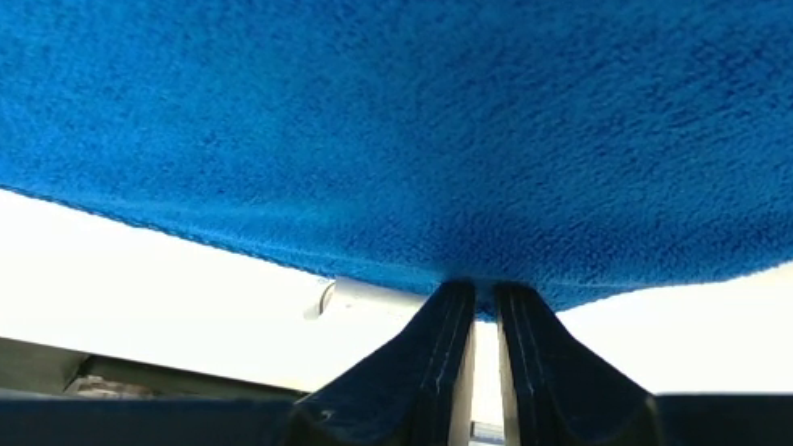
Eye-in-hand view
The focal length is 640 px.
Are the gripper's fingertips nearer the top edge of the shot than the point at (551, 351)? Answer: Yes.
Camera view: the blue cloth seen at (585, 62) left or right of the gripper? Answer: Right.
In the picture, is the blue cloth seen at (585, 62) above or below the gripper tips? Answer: Above.
